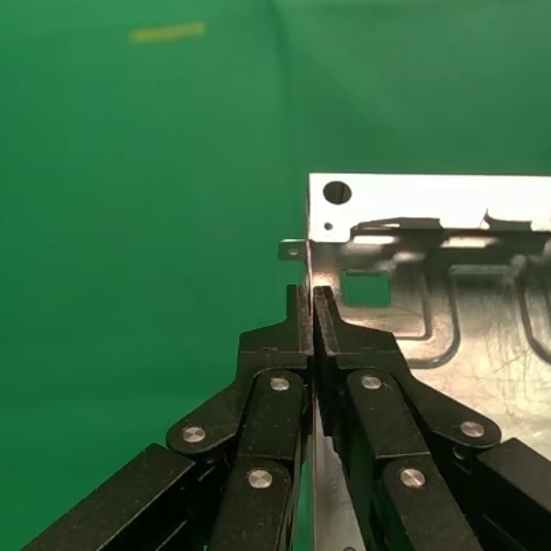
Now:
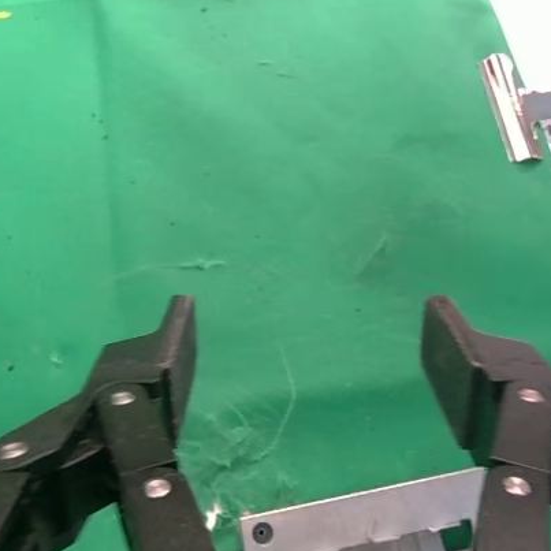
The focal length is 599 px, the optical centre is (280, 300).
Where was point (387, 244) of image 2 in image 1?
hidden
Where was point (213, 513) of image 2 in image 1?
hidden
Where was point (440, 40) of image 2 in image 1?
out of view
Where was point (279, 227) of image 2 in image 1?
hidden
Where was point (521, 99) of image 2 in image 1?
out of view
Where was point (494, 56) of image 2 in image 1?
out of view
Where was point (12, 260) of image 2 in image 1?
[215, 243]
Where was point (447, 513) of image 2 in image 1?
hidden
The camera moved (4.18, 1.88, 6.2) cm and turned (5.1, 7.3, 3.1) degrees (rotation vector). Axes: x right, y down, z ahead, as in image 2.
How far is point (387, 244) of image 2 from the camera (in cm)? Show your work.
Same point in image 1: hidden, so can't triangulate
Depth by eye ≈ 28.4 cm
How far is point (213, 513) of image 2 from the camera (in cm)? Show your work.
Same point in image 1: hidden, so can't triangulate
Depth by eye ≈ 23.0 cm
